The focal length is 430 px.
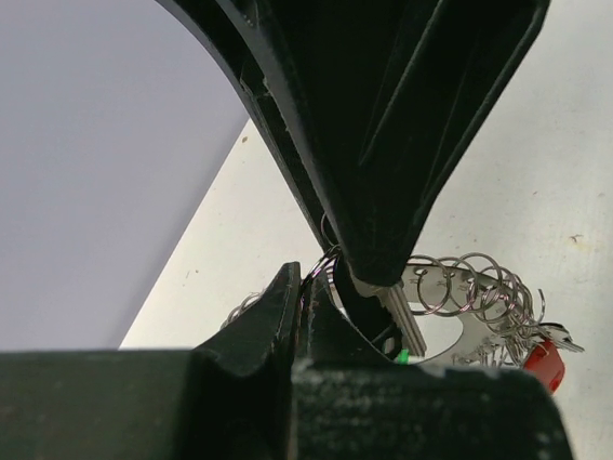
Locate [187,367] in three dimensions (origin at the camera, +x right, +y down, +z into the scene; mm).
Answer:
(-10, 11, 35)

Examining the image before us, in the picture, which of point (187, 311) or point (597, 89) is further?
point (187, 311)

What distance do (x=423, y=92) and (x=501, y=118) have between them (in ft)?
1.42

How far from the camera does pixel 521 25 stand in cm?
8.3

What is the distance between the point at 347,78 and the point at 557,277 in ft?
1.10

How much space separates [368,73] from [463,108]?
0.02 m

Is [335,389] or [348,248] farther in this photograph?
[348,248]

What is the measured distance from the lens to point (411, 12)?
3.22 inches

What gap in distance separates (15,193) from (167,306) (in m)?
0.26

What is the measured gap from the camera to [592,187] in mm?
368

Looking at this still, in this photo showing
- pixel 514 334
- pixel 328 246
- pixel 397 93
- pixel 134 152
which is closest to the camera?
pixel 397 93

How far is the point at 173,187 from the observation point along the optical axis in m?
0.74

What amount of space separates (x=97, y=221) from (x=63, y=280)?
0.10m

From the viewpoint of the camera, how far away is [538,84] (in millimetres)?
460

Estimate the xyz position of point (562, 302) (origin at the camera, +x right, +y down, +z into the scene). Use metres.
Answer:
(0.207, 0.059, 0.335)

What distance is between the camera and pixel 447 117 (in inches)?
3.70

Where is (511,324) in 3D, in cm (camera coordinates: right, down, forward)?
(10.1, 4.6, 20.6)

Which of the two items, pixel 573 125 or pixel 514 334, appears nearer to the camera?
pixel 514 334

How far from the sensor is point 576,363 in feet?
1.01

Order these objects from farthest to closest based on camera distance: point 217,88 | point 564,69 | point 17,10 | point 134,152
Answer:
point 217,88 → point 134,152 → point 17,10 → point 564,69

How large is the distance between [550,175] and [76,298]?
0.64 meters

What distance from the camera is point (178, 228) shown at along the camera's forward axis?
75.1 centimetres

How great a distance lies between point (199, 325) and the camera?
23.24 inches
